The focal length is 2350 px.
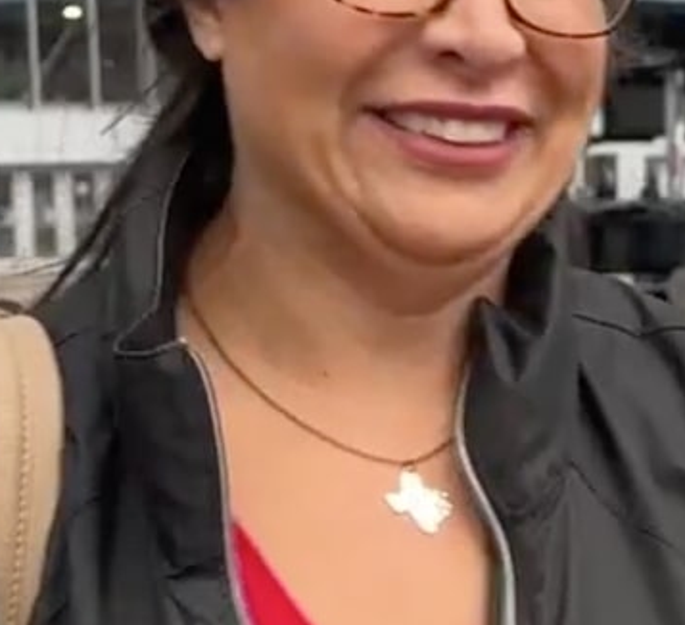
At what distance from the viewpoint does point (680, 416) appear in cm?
181

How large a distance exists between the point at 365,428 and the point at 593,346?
191mm

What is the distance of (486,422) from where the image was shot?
176 centimetres

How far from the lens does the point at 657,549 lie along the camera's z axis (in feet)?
5.65

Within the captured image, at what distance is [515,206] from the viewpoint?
71.2 inches

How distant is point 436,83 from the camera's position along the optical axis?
69.7 inches

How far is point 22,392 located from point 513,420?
37 cm

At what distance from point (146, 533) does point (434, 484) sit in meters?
0.25

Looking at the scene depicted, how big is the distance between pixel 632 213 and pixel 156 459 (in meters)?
23.4

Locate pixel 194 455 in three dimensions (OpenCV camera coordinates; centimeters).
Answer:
(-10, 10, 167)

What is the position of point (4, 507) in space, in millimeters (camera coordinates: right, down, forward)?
(-227, 131, 1592)

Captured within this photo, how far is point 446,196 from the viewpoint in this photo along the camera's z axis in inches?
70.5

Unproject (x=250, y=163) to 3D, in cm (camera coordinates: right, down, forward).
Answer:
(-7, -12, 184)

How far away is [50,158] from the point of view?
37178 mm

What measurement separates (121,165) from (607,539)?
57 cm

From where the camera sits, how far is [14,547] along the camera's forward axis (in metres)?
1.58

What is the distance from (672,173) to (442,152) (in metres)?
25.2

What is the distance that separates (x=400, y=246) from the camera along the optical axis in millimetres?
1799
